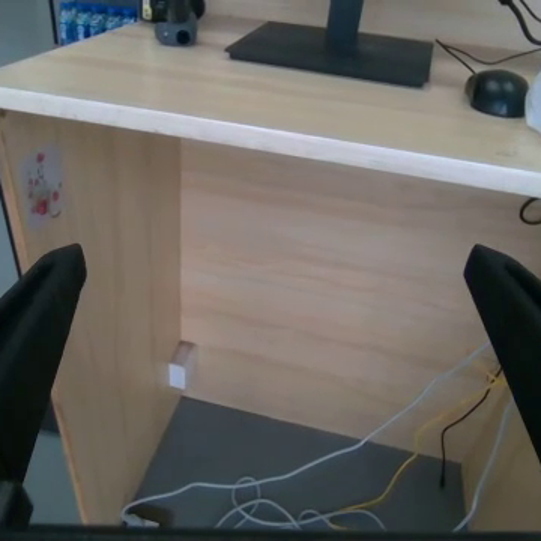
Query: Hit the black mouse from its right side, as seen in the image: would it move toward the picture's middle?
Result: yes
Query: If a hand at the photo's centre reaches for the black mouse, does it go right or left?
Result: right
